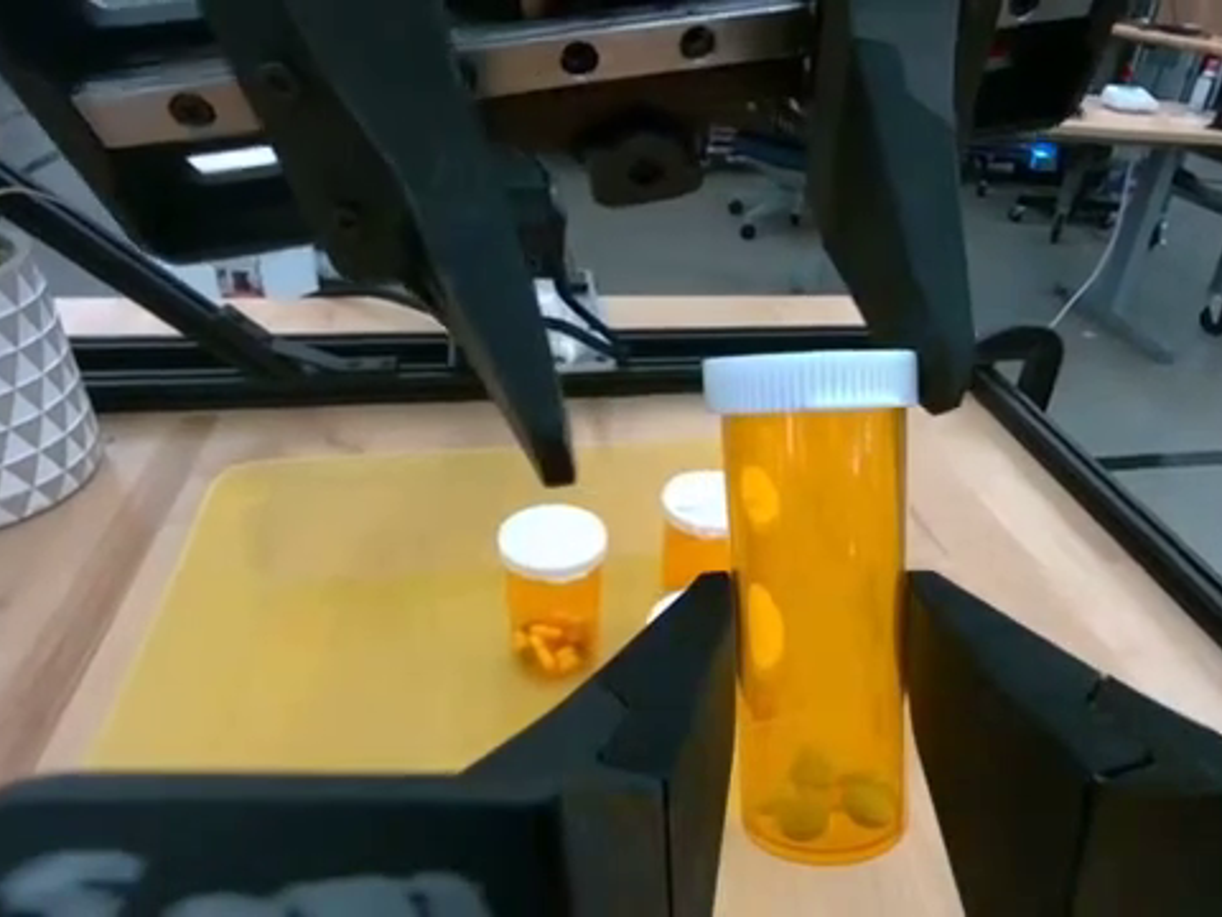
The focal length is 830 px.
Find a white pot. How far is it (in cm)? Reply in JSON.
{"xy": [8, 454], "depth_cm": 40.1}
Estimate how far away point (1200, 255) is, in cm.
373.0
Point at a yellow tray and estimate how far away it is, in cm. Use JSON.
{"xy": [327, 666], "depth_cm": 36.2}
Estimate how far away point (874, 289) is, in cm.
11.8
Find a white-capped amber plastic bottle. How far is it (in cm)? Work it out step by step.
Location: (813, 406)
Edge pixels: (810, 355), (810, 862)
Apparent span = 862 - 355 = 507 px
Real span ≈ 6.1 cm
Depth = focal length × real span / apparent span = 830 × 6.1 / 507 = 10.0 cm
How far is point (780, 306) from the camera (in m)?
0.738
